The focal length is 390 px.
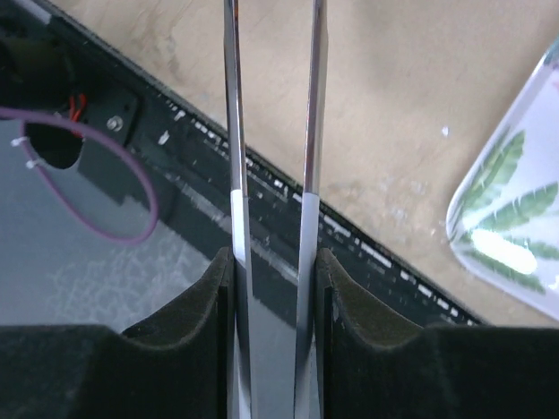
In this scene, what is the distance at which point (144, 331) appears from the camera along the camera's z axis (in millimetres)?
72

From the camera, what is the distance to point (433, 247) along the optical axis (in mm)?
294

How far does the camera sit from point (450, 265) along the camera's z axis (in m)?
0.293

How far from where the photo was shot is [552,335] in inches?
1.32

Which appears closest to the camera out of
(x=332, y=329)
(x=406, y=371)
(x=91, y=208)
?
(x=406, y=371)

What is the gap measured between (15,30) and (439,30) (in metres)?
0.394

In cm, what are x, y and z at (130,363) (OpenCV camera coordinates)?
(-1.6, 1.7, 4.2)

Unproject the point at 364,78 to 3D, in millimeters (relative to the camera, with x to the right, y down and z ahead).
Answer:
(61, -94, 279)

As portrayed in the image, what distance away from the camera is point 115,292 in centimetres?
44.7

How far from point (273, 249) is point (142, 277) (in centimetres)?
16.8

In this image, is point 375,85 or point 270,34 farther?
point 270,34

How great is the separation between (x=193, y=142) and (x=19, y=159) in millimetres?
248

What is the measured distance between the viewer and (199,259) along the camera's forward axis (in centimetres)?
38.1

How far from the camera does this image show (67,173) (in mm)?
421

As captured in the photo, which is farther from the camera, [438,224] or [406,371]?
[438,224]

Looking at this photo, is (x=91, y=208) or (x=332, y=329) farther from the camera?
(x=91, y=208)

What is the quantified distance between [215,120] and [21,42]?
0.181 m

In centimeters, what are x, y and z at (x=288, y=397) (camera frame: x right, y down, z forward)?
(0.9, 18.8, 38.5)

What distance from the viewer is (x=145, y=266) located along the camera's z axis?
414 millimetres

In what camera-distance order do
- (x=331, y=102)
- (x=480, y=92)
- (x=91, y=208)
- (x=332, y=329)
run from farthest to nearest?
(x=91, y=208)
(x=331, y=102)
(x=480, y=92)
(x=332, y=329)

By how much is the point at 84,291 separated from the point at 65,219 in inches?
3.64

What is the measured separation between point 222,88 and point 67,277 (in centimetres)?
32.1

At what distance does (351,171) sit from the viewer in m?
0.302
